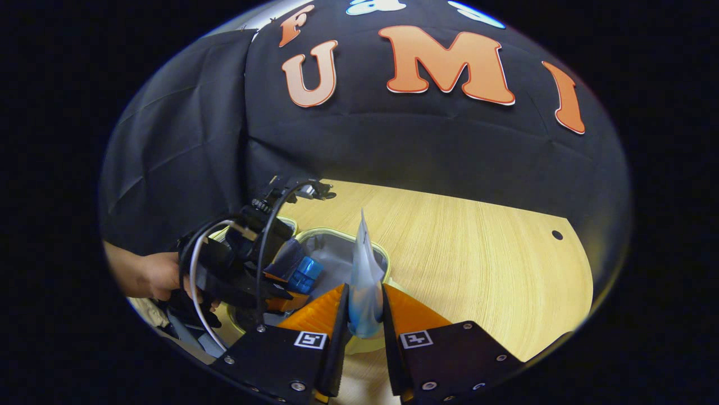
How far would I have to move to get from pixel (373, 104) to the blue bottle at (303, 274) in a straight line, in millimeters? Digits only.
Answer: 532
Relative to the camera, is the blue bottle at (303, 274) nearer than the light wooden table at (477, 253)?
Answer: yes
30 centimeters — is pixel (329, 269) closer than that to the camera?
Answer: no
